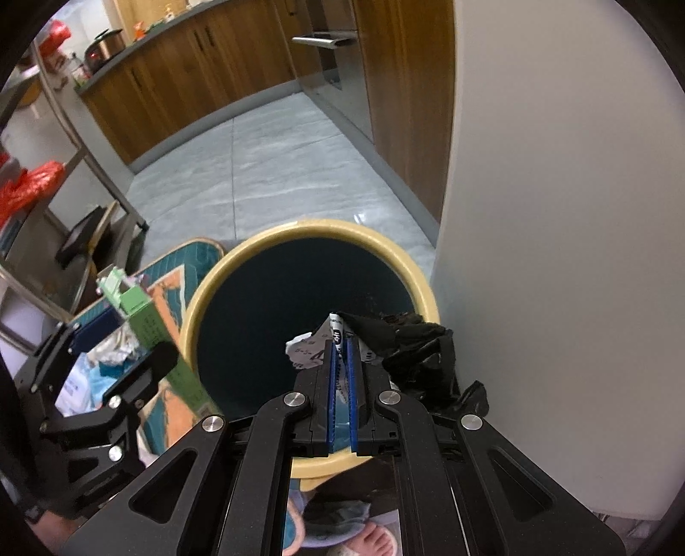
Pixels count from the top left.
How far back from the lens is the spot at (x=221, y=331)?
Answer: I'd estimate 286 mm.
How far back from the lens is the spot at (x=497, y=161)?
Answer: I'd estimate 120 mm.
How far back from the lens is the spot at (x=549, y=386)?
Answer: I'd estimate 133 mm.
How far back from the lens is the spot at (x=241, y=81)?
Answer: I'd estimate 1070 mm.
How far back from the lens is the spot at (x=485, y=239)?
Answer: I'd estimate 167 mm.
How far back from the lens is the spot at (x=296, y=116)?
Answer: I'd estimate 1045 mm.
